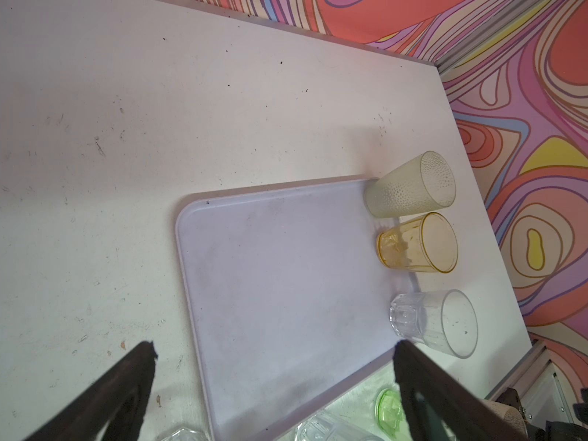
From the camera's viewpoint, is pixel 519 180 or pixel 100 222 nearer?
pixel 100 222

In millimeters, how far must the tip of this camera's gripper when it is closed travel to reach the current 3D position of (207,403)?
224

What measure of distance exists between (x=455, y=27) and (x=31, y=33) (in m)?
0.821

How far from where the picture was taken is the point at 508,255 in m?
0.697

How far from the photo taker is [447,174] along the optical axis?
0.389m

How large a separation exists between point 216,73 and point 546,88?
28.48 inches

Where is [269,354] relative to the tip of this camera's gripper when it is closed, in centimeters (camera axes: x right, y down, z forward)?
(-2.3, 10.5, 21.0)

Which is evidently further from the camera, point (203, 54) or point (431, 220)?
point (431, 220)

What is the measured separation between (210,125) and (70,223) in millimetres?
193

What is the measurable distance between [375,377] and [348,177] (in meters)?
0.297

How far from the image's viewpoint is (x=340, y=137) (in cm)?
45.5

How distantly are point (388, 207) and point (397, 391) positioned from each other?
0.268m

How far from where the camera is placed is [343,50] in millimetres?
513

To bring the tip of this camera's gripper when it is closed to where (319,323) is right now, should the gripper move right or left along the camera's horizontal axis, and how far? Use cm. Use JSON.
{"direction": "right", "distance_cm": 4.3}

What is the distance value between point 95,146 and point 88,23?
150mm

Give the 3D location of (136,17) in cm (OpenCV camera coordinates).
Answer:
(-20.8, -25.2, 30.5)

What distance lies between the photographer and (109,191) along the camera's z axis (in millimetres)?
252

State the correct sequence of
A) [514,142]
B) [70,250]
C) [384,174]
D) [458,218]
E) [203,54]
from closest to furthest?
[70,250] → [203,54] → [384,174] → [458,218] → [514,142]

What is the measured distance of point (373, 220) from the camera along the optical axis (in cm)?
44.9

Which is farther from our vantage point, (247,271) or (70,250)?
(247,271)

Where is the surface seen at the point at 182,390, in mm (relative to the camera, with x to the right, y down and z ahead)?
(-118, 167, 252)

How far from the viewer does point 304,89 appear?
433 millimetres

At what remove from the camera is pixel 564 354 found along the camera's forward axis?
2.105ft

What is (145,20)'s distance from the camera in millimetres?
311

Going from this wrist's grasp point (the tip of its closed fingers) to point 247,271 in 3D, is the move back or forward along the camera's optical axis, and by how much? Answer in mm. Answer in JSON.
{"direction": "forward", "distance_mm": 216}

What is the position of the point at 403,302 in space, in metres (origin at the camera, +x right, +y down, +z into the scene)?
(0.177, 0.125, 0.422)

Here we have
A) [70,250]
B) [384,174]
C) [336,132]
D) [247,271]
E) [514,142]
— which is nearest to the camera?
[70,250]
